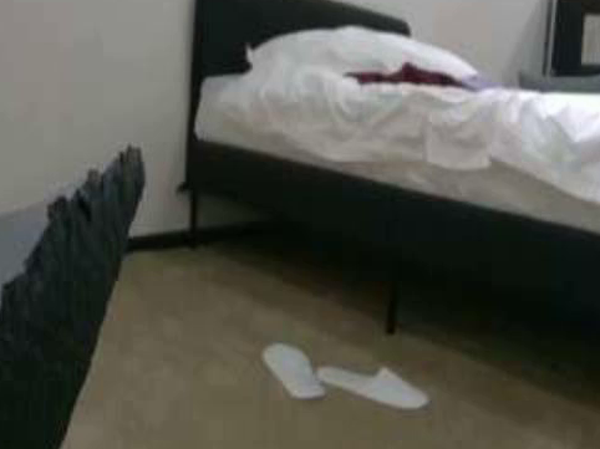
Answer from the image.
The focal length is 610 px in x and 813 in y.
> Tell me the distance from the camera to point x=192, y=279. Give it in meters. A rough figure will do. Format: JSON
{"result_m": 2.1}
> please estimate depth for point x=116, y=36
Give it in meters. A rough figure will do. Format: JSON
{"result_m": 2.2}
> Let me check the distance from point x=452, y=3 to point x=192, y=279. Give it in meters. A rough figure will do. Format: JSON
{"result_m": 2.4}
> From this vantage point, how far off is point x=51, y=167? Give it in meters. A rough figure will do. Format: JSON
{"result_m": 2.1}
